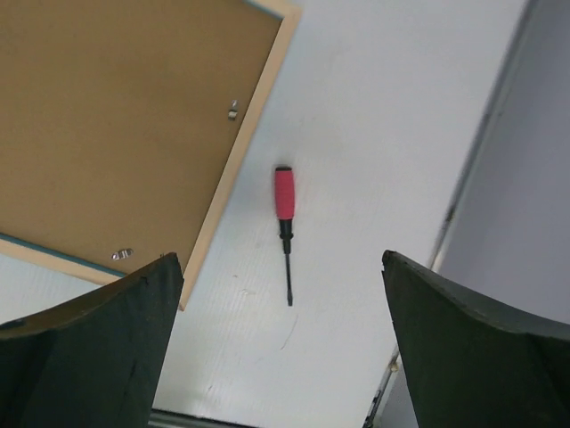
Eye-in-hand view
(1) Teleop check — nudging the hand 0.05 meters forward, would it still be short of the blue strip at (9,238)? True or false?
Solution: true
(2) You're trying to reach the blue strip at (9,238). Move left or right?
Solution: left
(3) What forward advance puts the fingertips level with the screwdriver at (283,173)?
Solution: 0.201 meters
